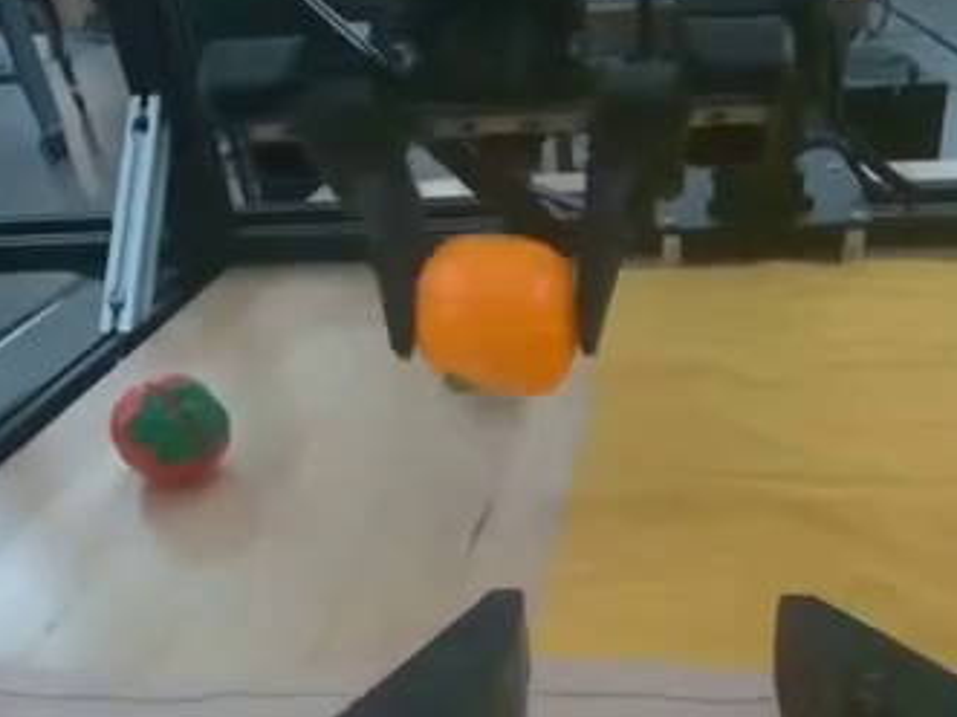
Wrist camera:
Relative to the gripper, how far over to the left or right is the ball @ [498, 331] (metres)?
Answer:
0.032 metres to the left
In the gripper frame, how far must I translate up or down so I'm aligned with the ball @ [498, 331] (metres)?
Answer:
0.003 metres up
How far does the TCP still need to travel forward to reach the level of the ball @ [498, 331] (metres)?
Answer:
0.182 metres
